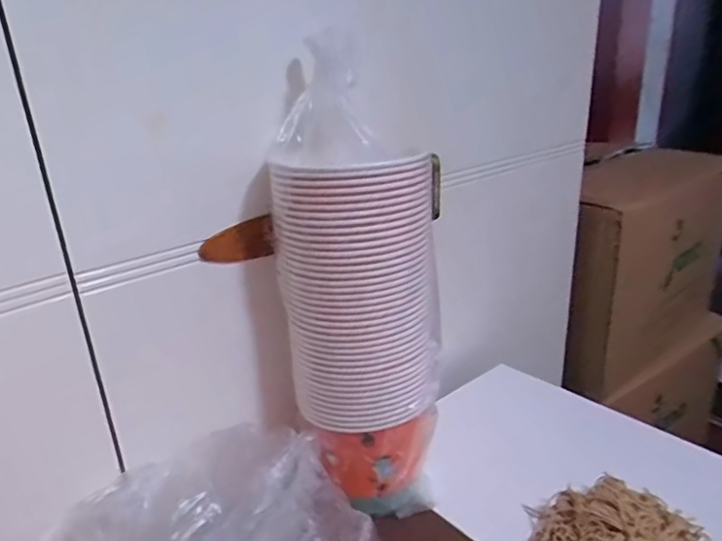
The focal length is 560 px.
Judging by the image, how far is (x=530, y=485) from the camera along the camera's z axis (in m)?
1.067

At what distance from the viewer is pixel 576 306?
1194mm

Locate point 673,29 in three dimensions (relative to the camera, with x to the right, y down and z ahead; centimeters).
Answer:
(124.3, -95.7, 221.7)

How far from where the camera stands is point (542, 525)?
0.649 m

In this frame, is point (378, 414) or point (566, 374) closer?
point (378, 414)

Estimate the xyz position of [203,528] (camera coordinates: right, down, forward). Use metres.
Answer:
(-0.150, 0.247, 0.533)

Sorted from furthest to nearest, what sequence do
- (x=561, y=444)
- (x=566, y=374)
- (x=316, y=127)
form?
(x=566, y=374) → (x=561, y=444) → (x=316, y=127)

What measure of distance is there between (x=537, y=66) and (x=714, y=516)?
825 millimetres

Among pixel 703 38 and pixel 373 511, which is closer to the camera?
pixel 373 511

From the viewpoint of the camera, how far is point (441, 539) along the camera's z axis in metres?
0.641

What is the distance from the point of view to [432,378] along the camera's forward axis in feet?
2.142

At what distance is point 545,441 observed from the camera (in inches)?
39.85

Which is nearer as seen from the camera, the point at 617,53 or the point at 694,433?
the point at 617,53

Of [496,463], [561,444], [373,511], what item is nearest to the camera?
[373,511]

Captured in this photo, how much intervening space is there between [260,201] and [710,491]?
0.763m

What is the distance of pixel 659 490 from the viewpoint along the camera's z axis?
880mm

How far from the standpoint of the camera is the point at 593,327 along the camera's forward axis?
120.7cm

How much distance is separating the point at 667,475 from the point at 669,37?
2028mm

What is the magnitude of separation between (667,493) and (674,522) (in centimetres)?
32.9

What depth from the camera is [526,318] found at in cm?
141.6

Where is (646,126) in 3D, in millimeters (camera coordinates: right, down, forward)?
(1261, -638, 2462)

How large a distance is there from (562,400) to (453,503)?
0.393 metres

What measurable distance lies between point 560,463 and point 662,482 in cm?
17.5
